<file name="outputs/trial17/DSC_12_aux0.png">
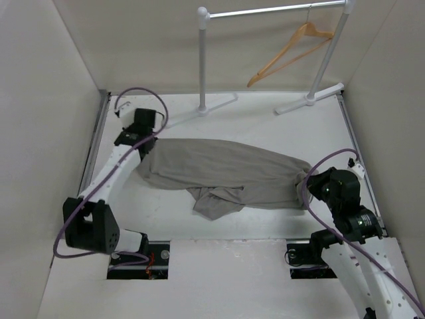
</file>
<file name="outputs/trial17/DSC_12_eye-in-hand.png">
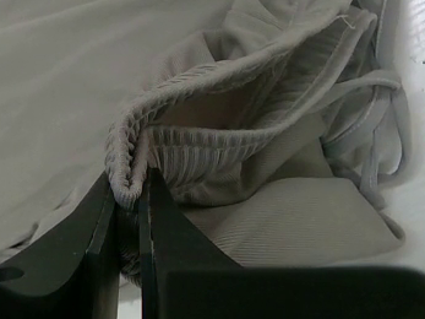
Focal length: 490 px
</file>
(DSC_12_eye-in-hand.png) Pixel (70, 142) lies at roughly 0.350 meters from the camera.
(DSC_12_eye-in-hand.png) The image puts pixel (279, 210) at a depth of 0.239 meters.
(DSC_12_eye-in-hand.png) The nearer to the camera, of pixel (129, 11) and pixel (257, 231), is pixel (257, 231).
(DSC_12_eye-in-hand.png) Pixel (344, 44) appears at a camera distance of 0.232 meters.
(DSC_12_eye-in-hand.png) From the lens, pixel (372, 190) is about 0.256 meters away.
